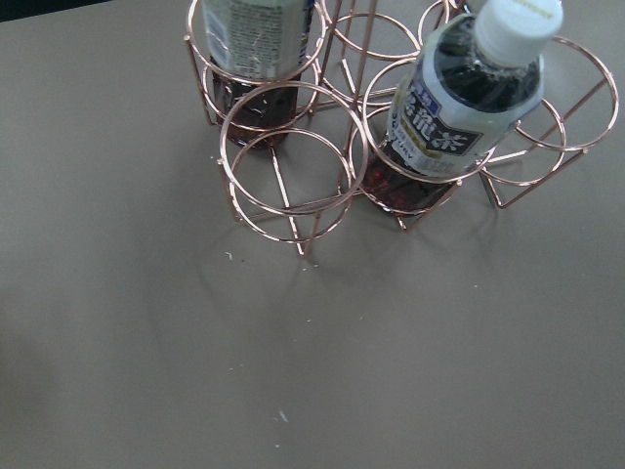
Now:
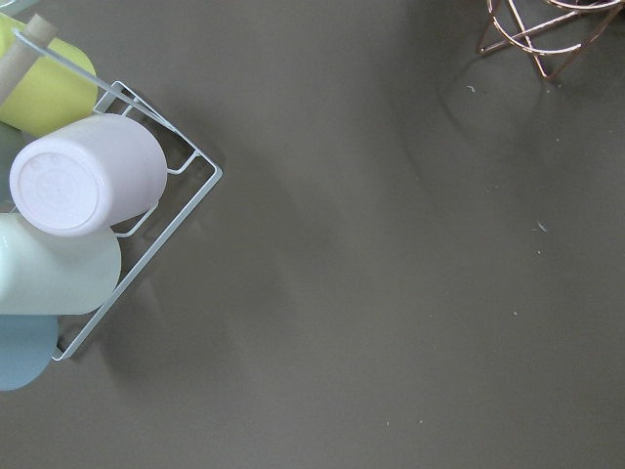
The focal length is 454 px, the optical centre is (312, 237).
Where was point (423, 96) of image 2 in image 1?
[178, 256]
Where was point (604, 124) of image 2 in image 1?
[354, 310]
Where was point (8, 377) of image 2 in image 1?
out of view
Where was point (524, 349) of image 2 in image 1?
out of view
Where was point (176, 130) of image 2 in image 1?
out of view
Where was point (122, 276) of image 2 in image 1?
out of view
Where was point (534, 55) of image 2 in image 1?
[295, 231]
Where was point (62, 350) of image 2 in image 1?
out of view
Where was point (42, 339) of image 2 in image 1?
out of view
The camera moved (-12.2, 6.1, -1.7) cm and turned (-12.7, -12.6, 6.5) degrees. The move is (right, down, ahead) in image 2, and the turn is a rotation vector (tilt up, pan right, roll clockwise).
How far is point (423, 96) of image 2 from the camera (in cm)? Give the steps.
In image 1: (178, 256)
Lens distortion: small
Without the rotation = (178, 256) rotated by (12.7, 12.6, -6.5) degrees = (278, 165)
Disparity in x = 278 - 423 = -145 px
Pixels from centre = 278 - 312 = -34 px
Depth = (focal length * move right - pixels from centre * move ahead) / disparity = (454 * (-12.2) - (-34) * (-1.7)) / (-145) = (-5538.8 - 57.8) / (-145) = -5596.6 / (-145) = 38.6 cm
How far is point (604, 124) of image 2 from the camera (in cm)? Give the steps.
In image 1: (354, 310)
Lens distortion: small
Without the rotation = (354, 310) rotated by (12.7, 12.6, -6.5) degrees = (460, 198)
Disparity in x = 460 - 604 = -144 px
Pixels from centre = 460 - 312 = 148 px
Depth = (focal length * move right - pixels from centre * move ahead) / disparity = (454 * (-12.2) - 148 * (-1.7)) / (-144) = (-5538.8 - (-251.6)) / (-144) = -5287.2 / (-144) = 36.7 cm
